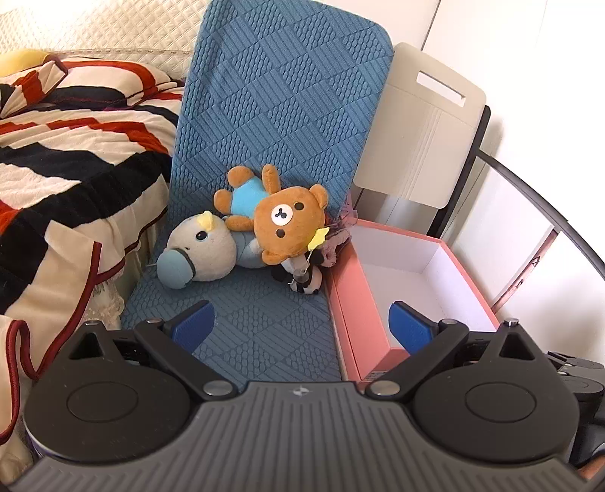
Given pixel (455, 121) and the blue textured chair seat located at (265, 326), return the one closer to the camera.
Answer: The blue textured chair seat located at (265, 326), I think.
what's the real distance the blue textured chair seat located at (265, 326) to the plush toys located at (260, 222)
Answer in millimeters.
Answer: That's roughly 174 mm.
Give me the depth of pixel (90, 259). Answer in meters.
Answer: Around 0.295 m.
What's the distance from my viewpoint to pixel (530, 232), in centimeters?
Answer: About 52.3 cm.
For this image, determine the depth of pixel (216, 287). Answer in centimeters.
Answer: That's 50.5 cm.
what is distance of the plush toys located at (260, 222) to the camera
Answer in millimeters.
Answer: Maybe 462 mm.
